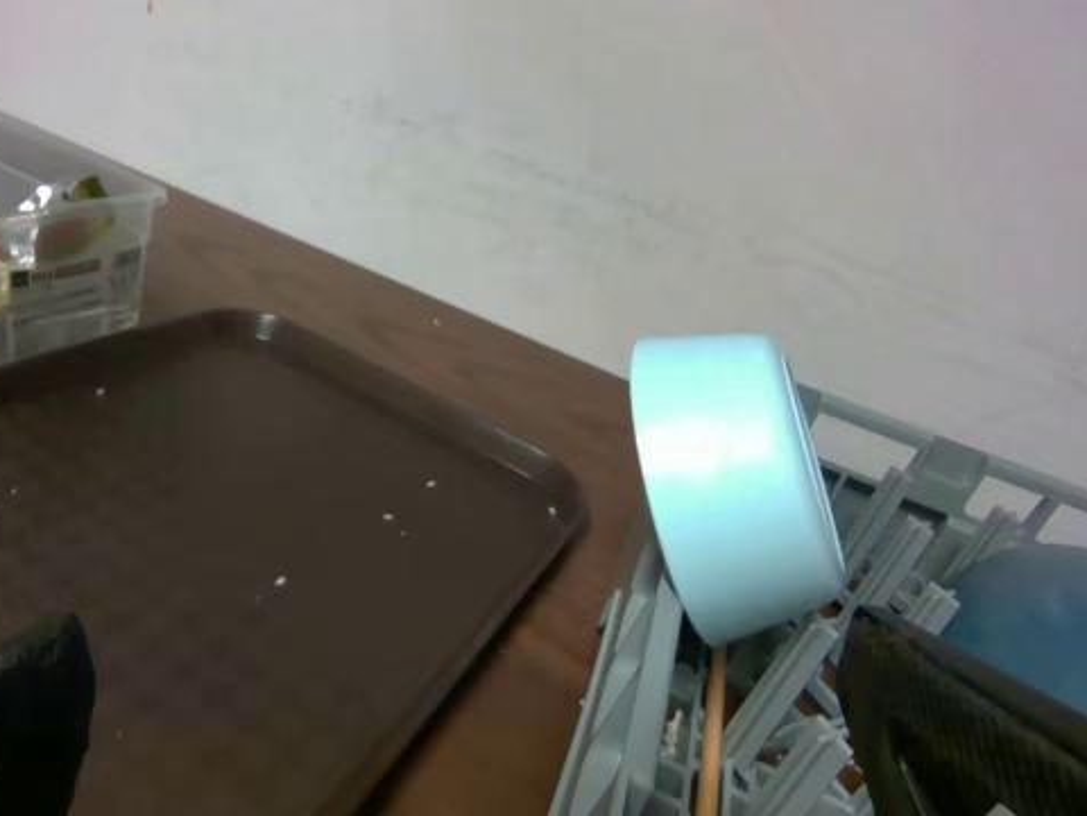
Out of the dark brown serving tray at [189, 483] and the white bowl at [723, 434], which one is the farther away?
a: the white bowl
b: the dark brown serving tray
b
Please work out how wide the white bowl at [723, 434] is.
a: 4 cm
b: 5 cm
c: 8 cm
b
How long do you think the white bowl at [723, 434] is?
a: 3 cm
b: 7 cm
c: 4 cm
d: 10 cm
d
